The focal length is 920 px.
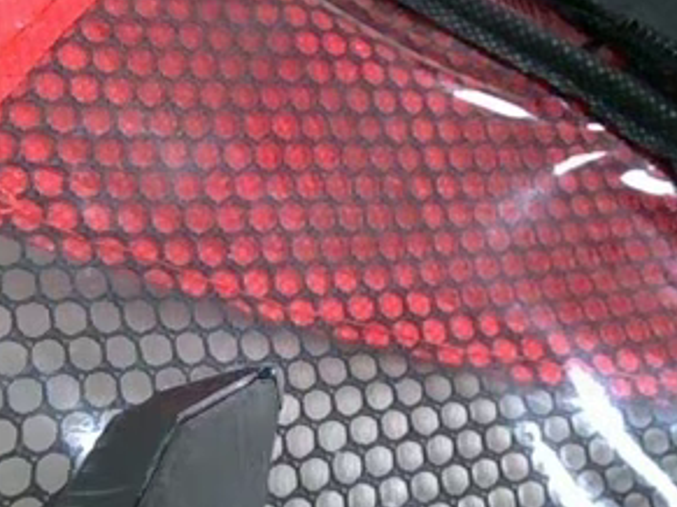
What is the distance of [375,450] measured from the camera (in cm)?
12.4

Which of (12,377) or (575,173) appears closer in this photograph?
(12,377)

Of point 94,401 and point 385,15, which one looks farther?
point 385,15

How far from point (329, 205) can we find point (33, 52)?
0.049m

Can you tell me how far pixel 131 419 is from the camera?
0.272 ft

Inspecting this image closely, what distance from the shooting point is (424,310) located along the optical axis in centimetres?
13.6

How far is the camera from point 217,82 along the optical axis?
14.8 cm

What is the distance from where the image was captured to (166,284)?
0.129 meters

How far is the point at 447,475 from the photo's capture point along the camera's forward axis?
0.123m

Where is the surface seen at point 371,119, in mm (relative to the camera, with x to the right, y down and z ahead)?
(6, -22, 152)

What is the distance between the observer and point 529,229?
149mm

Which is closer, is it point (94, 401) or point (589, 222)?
point (94, 401)

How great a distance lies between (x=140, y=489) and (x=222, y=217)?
0.225 feet

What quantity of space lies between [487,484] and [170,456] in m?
0.059

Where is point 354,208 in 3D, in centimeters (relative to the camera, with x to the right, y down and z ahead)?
(0.3, -0.7, 14.4)

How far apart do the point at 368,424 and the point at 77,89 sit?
0.065m

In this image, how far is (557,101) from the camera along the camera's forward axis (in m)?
0.166

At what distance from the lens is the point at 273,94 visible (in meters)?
0.149

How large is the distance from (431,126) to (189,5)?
0.141ft

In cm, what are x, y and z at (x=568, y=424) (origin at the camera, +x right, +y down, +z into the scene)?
(3.3, 2.5, 12.9)
